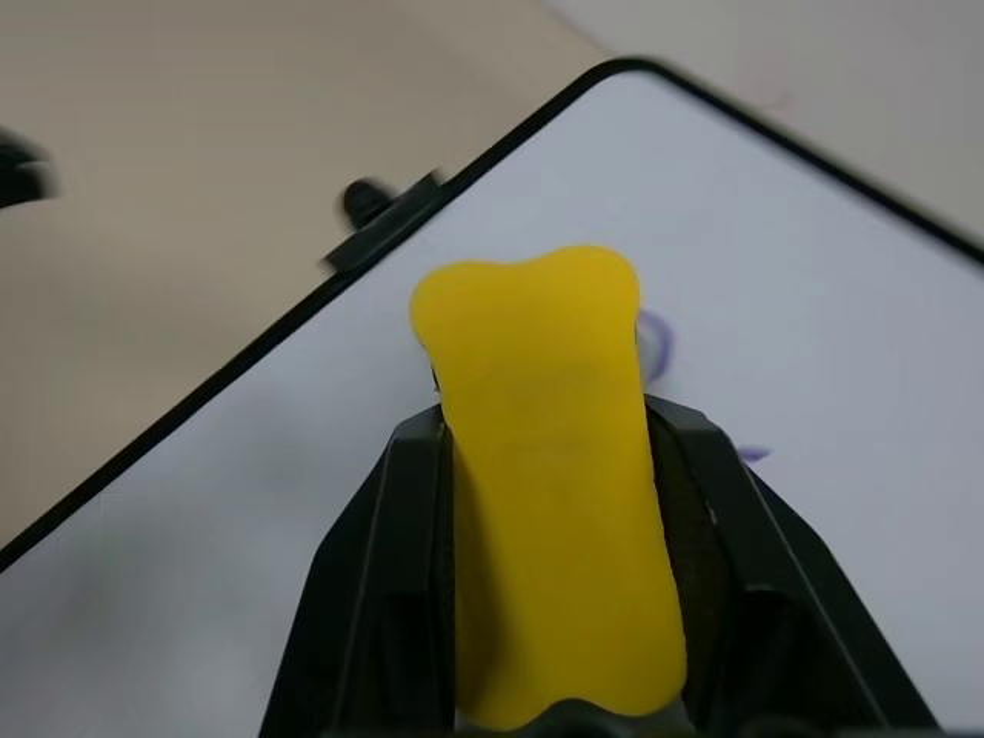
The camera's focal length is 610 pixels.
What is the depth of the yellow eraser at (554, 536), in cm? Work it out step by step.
Actual span ≈ 6.3 cm
Edge pixels: (519, 261), (576, 697)
Apparent span = √((576 − 519)² + (697 − 261)²) = 440 px
Distance from the camera = focal length × actual span / apparent span = 610 × 6.3 / 440 = 8.7 cm
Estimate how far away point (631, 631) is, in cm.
7.7
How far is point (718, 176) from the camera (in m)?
0.123
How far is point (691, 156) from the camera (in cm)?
12.6
